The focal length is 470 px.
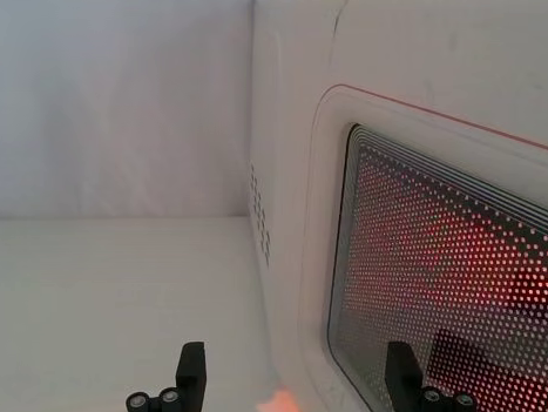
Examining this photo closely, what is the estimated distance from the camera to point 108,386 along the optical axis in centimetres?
32.9

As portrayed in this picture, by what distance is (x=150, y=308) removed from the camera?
0.41 m

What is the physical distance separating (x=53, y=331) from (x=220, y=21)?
0.34 metres

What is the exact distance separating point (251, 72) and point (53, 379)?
1.150 ft

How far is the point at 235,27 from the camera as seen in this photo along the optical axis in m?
0.49

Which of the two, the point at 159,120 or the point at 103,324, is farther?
the point at 159,120

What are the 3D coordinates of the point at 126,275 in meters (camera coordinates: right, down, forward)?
(-0.145, 0.068, 0.455)

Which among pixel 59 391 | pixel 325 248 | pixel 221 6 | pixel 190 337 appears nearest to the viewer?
pixel 325 248

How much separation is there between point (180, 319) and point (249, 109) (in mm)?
248

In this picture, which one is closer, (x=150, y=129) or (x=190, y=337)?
(x=190, y=337)

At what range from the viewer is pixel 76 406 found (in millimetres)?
312

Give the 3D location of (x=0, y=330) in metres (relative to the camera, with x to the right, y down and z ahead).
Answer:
(-0.220, 0.100, 0.371)

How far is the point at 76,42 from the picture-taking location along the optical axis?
1.582 feet

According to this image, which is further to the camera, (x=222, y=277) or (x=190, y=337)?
(x=222, y=277)

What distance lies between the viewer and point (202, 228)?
1.802 feet

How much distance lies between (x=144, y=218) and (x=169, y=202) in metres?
0.04

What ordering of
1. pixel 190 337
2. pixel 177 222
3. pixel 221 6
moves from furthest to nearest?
pixel 177 222
pixel 221 6
pixel 190 337

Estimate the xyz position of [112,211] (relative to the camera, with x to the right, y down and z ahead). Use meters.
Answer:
(-0.195, 0.007, 0.560)

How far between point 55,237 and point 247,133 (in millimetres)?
243

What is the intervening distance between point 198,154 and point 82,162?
0.13 meters

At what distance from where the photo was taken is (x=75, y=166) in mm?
534

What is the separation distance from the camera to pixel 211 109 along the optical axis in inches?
20.65

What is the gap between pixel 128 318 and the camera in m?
0.40
